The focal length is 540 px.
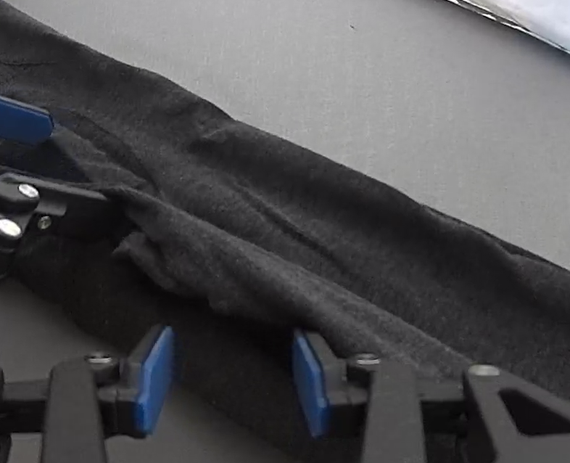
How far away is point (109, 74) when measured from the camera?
11.21 inches

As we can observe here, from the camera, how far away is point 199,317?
0.593ft

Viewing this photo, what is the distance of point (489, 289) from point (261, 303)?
97 mm

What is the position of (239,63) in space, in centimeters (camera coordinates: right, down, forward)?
(-2.7, -10.4, 32.4)

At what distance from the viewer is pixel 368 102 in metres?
0.293

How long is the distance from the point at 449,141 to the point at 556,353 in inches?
4.98

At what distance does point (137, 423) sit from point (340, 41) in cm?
29.2

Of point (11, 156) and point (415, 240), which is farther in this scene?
point (11, 156)

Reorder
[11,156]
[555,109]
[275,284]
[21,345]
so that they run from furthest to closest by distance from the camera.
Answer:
[555,109], [11,156], [21,345], [275,284]

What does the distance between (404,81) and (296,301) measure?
187mm

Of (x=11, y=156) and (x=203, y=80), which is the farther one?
(x=203, y=80)

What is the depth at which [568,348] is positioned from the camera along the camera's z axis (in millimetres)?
189

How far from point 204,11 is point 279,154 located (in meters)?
0.177

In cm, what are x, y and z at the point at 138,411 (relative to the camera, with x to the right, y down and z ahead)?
(-2.6, 3.2, 9.0)

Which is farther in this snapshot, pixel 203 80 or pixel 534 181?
pixel 203 80

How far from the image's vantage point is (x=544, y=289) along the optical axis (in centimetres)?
19.8

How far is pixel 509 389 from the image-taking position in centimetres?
8.5

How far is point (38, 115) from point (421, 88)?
20.8 cm

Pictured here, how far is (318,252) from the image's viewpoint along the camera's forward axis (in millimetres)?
224

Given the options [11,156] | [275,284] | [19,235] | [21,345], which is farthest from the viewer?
[11,156]

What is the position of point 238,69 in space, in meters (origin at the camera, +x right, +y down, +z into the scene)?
(-0.028, -0.099, 0.320)

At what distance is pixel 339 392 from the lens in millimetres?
97

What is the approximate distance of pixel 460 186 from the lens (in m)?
0.253
